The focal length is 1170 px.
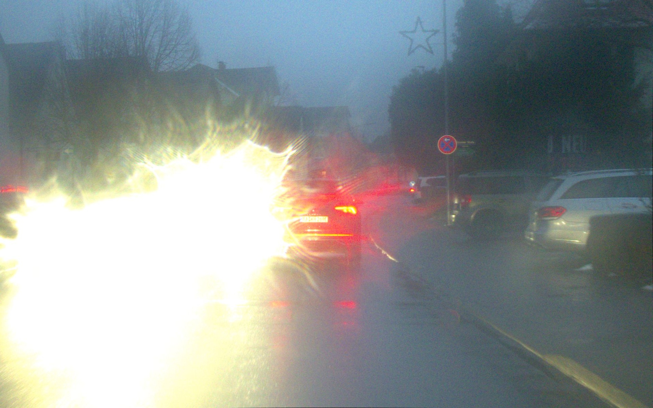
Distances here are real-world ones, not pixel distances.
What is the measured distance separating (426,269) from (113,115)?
2830cm

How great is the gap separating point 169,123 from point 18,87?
37.7 feet

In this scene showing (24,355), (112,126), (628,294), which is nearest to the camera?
(24,355)

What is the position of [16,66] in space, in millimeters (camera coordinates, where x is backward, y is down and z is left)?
(-55861, -6374, 14763)

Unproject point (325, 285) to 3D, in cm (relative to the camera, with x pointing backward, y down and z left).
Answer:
(-2098, 153, -3)

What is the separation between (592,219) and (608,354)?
344 inches

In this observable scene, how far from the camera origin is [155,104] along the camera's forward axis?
47.3 metres

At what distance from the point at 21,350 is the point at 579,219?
33.5ft

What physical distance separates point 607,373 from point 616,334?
8.58 feet

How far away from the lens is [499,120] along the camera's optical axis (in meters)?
37.8

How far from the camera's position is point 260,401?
26.9ft

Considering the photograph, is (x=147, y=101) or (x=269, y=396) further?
(x=147, y=101)

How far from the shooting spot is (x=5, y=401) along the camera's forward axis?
808 cm

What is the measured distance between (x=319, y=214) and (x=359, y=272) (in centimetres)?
126

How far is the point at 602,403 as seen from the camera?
26.9ft

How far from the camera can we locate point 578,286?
719 inches

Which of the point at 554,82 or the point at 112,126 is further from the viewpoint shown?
the point at 112,126

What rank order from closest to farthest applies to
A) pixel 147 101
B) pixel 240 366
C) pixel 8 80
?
pixel 240 366 → pixel 147 101 → pixel 8 80

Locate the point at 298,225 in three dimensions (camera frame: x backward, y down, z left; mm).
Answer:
(-21012, 466, 467)

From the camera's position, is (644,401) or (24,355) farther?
(24,355)

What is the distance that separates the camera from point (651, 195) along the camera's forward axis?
1596cm

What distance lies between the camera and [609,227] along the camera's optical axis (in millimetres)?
17144

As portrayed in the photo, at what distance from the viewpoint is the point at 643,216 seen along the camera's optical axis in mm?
18073
